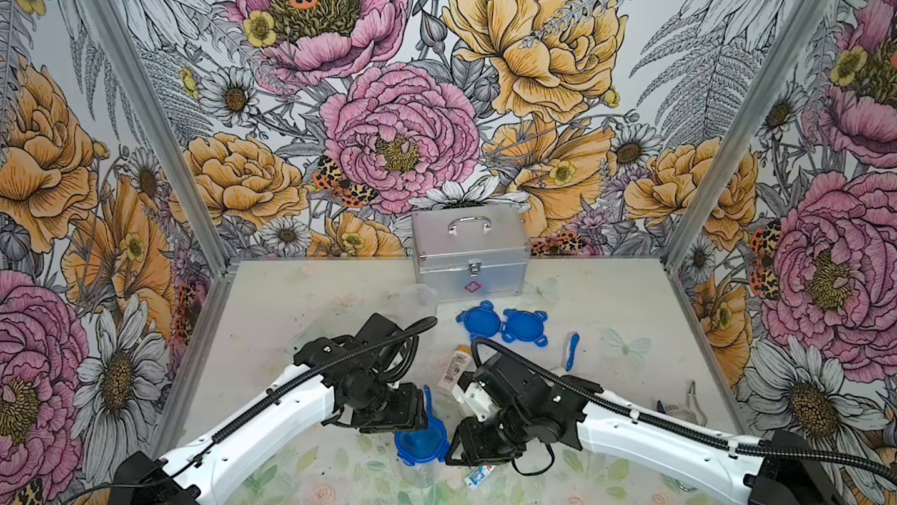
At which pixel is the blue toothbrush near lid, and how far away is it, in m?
(574, 340), 1.074 m
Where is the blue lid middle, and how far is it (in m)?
(520, 325), 1.101 m
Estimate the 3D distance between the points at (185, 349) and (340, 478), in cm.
51.6
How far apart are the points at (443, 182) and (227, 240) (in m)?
0.582
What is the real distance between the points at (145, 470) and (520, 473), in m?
0.465
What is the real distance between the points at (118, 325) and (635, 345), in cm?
105.6
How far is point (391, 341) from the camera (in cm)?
66.1
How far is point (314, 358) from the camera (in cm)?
56.9
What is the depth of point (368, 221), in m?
1.181
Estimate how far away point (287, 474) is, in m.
0.882
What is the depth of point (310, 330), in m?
1.105
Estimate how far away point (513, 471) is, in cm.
88.7
